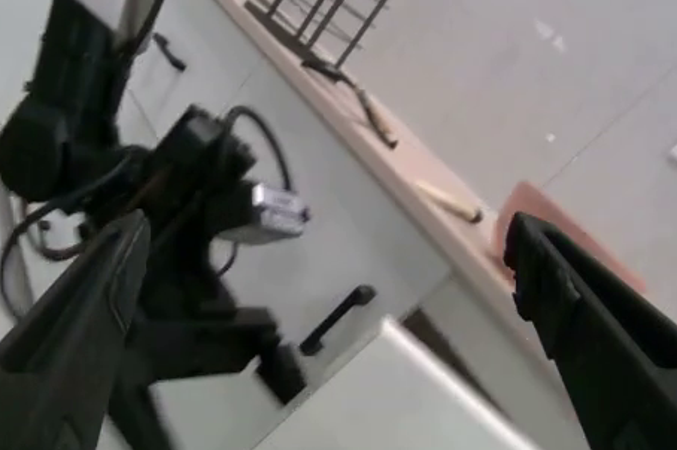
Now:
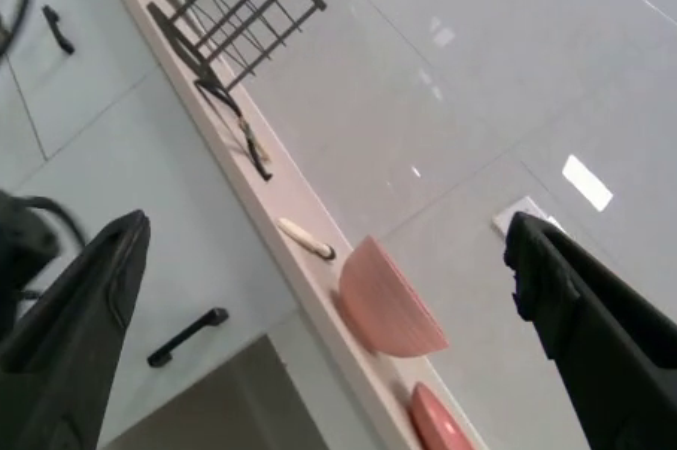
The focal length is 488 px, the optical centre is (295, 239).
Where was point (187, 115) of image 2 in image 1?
[300, 98]
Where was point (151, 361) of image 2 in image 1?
[304, 349]
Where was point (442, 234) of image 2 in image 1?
[601, 182]
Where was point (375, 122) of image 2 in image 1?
[498, 74]
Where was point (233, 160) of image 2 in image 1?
[357, 132]
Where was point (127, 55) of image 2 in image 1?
[234, 56]
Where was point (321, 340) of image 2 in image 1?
[487, 305]
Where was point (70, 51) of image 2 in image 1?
[182, 68]
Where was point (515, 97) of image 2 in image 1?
[674, 2]
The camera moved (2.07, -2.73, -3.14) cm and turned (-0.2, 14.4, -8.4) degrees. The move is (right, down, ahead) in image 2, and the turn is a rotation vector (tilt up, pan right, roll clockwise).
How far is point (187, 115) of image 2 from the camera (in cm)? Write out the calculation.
Match in image 1: (300, 98)
Lens distortion: small
Without the rotation = (300, 98) rotated by (0.2, -14.4, 8.4) degrees = (197, 86)
Disparity in y = 86 - 115 = -29 px
Pixels from centre = 86 - 239 = -153 px
Depth = (focal length * move down - pixels from centre * move ahead) / disparity = (488 * (-2.73) - (-153) * (-3.14)) / (-29) = (-1332.24 - 480.42) / (-29) = -1812.66 / (-29) = 62.5 cm
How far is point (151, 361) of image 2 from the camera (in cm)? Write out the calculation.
Match in image 1: (304, 349)
Lens distortion: small
Without the rotation = (304, 349) rotated by (0.2, -14.4, 8.4) degrees = (163, 342)
Disparity in y = 342 - 361 = -19 px
Pixels from centre = 342 - 239 = 103 px
Depth = (focal length * move down - pixels from centre * move ahead) / disparity = (488 * (-2.73) - 103 * (-3.14)) / (-19) = (-1332.24 - (-323.42)) / (-19) = -1008.82 / (-19) = 53.1 cm
